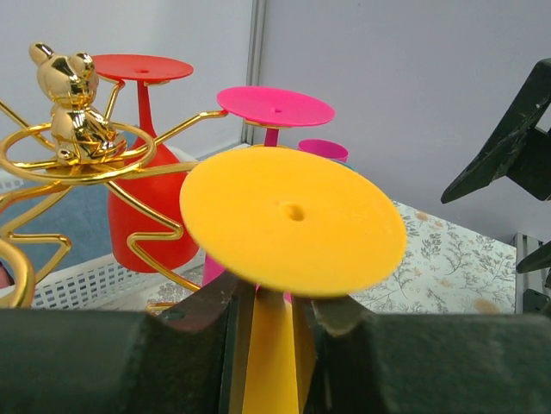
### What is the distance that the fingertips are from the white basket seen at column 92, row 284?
It's 30.9 cm.

